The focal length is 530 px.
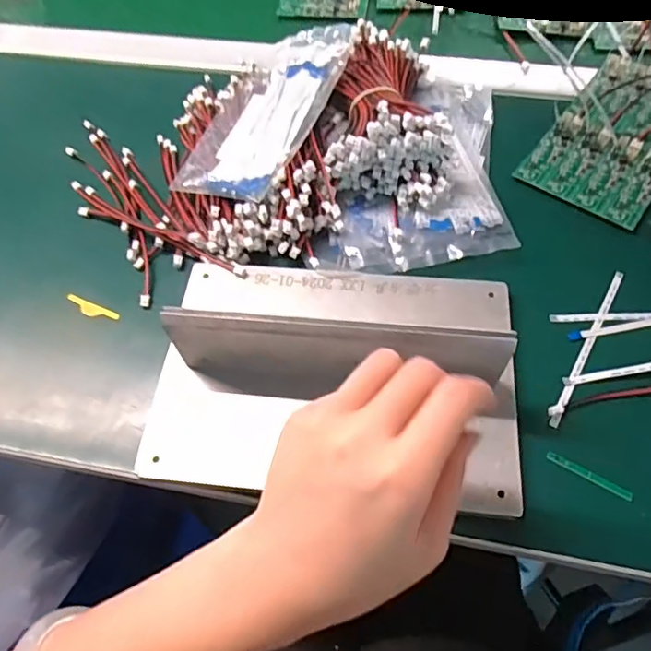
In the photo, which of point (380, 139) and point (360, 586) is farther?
point (380, 139)

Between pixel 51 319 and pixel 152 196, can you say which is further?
pixel 152 196

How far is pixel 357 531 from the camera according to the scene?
0.179 meters

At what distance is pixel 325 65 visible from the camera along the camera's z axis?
15.23 inches

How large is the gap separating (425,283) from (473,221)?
5.6 centimetres

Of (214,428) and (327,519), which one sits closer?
(327,519)

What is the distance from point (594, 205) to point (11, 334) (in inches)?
15.66

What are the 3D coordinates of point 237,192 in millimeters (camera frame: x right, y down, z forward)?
(-57, -87, 347)

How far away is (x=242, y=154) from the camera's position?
1.204 feet

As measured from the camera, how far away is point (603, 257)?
1.146ft

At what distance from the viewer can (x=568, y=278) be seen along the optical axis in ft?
1.129

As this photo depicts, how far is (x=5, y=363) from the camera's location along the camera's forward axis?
1.095 ft

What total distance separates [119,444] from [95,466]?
1.6cm

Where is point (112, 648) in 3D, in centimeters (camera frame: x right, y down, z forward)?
(-8.4, 12.7, 20.9)

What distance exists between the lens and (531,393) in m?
0.303

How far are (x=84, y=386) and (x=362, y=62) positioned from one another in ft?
0.967

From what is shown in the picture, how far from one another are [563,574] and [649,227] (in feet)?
1.820

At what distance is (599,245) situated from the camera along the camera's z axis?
353 millimetres

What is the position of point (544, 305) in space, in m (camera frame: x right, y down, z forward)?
(0.137, -0.012, 0.335)

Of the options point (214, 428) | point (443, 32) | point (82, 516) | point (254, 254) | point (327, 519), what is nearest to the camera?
point (327, 519)

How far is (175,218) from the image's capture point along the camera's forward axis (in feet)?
1.219

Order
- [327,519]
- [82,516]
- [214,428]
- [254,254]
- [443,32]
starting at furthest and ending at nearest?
[443,32]
[82,516]
[254,254]
[214,428]
[327,519]

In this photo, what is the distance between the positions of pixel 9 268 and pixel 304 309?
0.687ft
